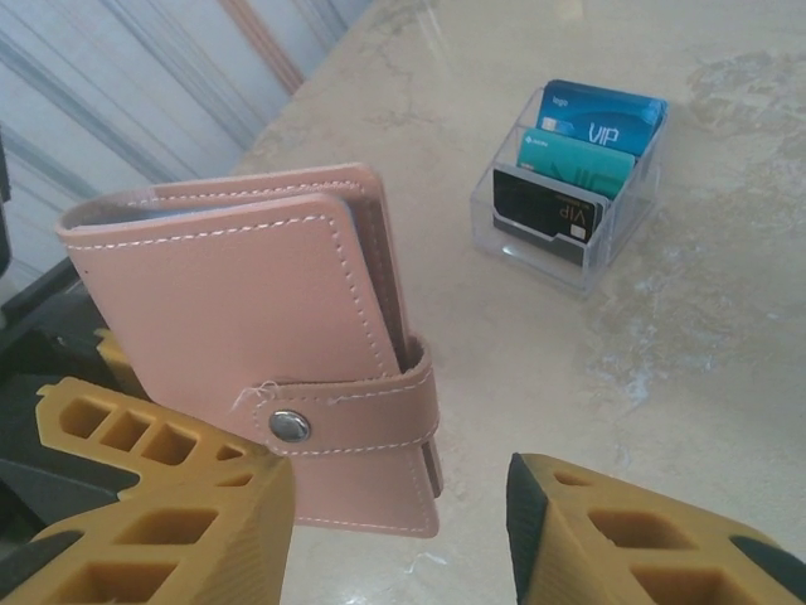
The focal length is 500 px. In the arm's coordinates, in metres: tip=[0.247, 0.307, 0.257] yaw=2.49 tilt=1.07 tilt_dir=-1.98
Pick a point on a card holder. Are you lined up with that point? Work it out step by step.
Card holder: pixel (249, 301)
Going straight down, the gripper lands at: (579, 564)
Gap right in the image ≈ -0.022 m
Gap up in the image ≈ 0.031 m
Image right, in the arm's axes = (cos(yaw), sin(yaw)) = (cos(2.49), sin(2.49)) = (-0.795, 0.606)
Image up, in the arm's axes = (-sin(yaw), cos(yaw)) = (-0.606, -0.795)
Move = gap right × image right + gap up × image up = -0.022 × (-0.795, 0.606) + 0.031 × (-0.606, -0.795) = (-0.001, -0.038) m
Goal = tip + move = (0.247, 0.307) + (-0.001, -0.038) = (0.246, 0.269) m
Length of the move = √((-0.001)² + (-0.038)²) = 0.038 m
Lined up (within 0.02 m)? 0.038 ≥ 0.02, so no
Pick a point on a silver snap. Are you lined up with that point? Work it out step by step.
Silver snap: pixel (290, 425)
Going straight down, the gripper lands at: (579, 564)
Gap right in the image ≈ -0.032 m
Gap up in the image ≈ 0.015 m
Image right, in the arm's axes = (cos(yaw), sin(yaw)) = (cos(2.49), sin(2.49)) = (-0.795, 0.606)
Image up, in the arm's axes = (-sin(yaw), cos(yaw)) = (-0.606, -0.795)
Move = gap right × image right + gap up × image up = -0.032 × (-0.795, 0.606) + 0.015 × (-0.606, -0.795) = (0.016, -0.031) m
Goal = tip + move = (0.247, 0.307) + (0.016, -0.031) = (0.263, 0.276) m
Length of the move = √(0.016² + (-0.031)²) = 0.035 m
Lined up (within 0.02 m)? 0.035 ≥ 0.02, so no
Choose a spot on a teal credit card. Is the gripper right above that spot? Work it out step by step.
Teal credit card: pixel (597, 169)
Going straight down, the gripper lands at: (579, 564)
Gap right in the image ≈ 0.061 m
Gap up in the image ≈ 0.232 m
Image right, in the arm's axes = (cos(yaw), sin(yaw)) = (cos(2.49), sin(2.49)) = (-0.795, 0.606)
Image up, in the arm's axes = (-sin(yaw), cos(yaw)) = (-0.606, -0.795)
Move = gap right × image right + gap up × image up = 0.061 × (-0.795, 0.606) + 0.232 × (-0.606, -0.795) = (-0.189, -0.147) m
Goal = tip + move = (0.247, 0.307) + (-0.189, -0.147) = (0.058, 0.160) m
Length of the move = √((-0.189)² + (-0.147)²) = 0.239 m
Lined up (within 0.02 m)? 0.239 ≥ 0.02, so no
